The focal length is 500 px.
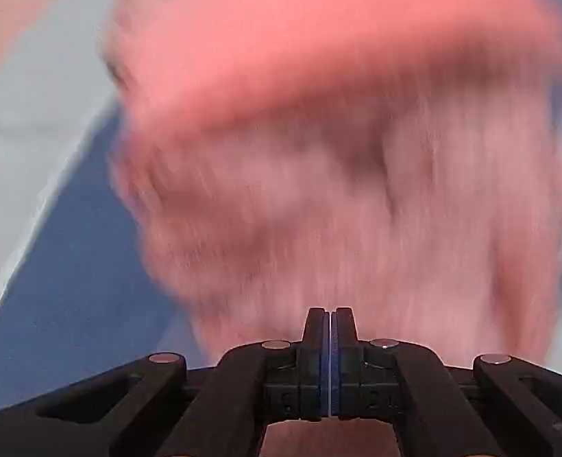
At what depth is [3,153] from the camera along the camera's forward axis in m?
0.422

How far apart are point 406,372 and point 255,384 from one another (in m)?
0.027

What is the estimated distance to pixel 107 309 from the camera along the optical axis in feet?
1.118

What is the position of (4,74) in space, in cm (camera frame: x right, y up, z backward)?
(-30.0, 15.7, -46.1)

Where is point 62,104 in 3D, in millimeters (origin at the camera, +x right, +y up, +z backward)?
(-202, 109, -418)

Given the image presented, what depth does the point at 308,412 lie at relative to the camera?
0.308 feet

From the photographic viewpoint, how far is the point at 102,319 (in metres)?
0.339

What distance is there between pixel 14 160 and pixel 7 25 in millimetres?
202

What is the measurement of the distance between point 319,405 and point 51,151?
1.261ft

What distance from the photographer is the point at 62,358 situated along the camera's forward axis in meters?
0.339

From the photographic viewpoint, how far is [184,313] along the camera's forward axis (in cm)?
32.6

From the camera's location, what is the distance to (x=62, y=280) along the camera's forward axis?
359mm

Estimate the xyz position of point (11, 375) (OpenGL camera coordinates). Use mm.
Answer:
(-216, -118, -348)

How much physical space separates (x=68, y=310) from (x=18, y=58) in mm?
291

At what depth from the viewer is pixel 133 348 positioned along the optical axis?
0.326 meters

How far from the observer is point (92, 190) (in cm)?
37.6

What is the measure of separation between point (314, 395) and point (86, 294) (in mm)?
297

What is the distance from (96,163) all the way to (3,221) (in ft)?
0.360
